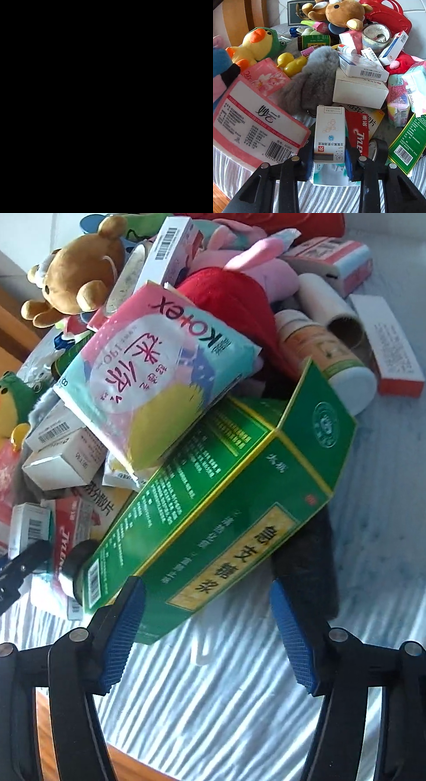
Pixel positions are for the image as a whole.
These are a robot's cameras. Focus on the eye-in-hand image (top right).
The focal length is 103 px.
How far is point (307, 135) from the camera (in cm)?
12.2
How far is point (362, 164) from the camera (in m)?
0.070
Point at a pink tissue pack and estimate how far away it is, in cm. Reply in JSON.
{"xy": [251, 127], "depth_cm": 8.3}
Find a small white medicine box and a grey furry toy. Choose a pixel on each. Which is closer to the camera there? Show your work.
Small white medicine box: at (329, 134), depth ≈ 9.8 cm
Grey furry toy: at (311, 80), depth ≈ 13.9 cm
Comparison: 9.8 < 13.9
Closer to the camera: small white medicine box
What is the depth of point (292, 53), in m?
0.248
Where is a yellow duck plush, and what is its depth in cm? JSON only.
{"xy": [256, 45], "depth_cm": 16.0}
